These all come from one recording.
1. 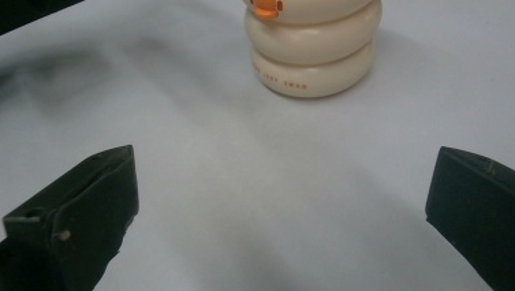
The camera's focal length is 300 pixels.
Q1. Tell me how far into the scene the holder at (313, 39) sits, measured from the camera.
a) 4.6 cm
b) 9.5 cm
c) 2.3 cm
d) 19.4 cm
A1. d) 19.4 cm

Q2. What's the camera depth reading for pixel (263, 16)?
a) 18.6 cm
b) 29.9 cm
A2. a) 18.6 cm

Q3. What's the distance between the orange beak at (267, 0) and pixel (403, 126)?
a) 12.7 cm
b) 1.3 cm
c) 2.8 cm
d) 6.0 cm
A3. a) 12.7 cm

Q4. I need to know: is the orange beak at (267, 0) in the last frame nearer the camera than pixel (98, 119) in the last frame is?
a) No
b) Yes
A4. b) Yes

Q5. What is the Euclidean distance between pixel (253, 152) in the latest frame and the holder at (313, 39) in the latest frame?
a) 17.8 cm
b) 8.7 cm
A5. b) 8.7 cm

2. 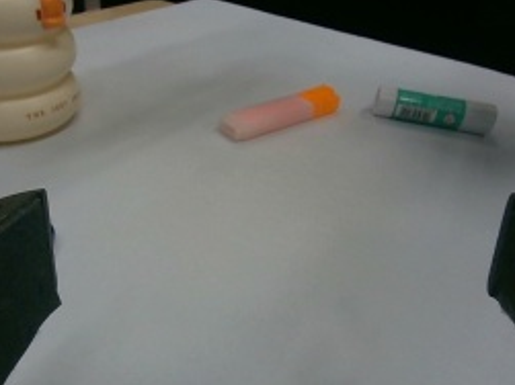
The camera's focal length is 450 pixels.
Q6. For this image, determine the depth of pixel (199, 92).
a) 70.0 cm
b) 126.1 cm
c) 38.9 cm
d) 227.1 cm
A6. c) 38.9 cm

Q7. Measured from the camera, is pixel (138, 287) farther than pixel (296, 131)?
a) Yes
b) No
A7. b) No

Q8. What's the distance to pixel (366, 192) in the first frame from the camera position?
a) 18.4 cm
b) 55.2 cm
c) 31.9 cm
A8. a) 18.4 cm

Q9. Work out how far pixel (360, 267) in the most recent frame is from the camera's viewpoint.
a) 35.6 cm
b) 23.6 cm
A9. b) 23.6 cm

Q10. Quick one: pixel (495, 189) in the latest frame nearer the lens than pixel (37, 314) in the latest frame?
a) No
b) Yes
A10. a) No

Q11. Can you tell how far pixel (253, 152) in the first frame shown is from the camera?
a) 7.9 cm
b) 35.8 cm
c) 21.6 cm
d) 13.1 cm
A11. c) 21.6 cm

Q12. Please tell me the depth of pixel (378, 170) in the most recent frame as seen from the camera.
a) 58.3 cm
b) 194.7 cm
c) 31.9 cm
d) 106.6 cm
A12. c) 31.9 cm

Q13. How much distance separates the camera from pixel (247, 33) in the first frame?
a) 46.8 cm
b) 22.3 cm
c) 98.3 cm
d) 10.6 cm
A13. b) 22.3 cm

